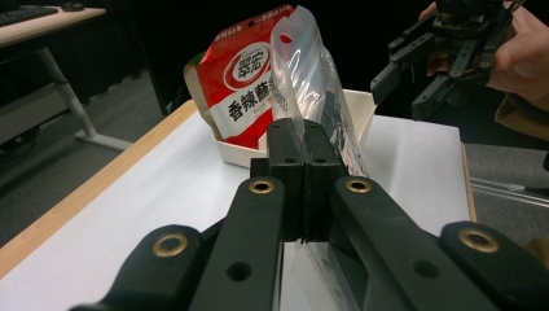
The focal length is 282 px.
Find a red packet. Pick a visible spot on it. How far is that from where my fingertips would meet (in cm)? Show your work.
Where the fingertips would meet: at (286, 143), depth ≈ 10.8 cm
Red packet: at (239, 84), depth ≈ 39.3 cm
Ahead = object depth − fingertip depth = 39.3 − 10.8 = 28.5 cm
Right of the fingertips ≈ -5.4 cm
Down from the fingertips ≈ -9.5 cm
Total distance = √(ahead² + right² + down²) = √(28.5² + (-5.4)² + (-9.5)²) = 30.5 cm
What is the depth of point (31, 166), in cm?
161.7
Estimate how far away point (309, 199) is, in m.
0.086
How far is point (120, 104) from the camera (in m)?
2.119
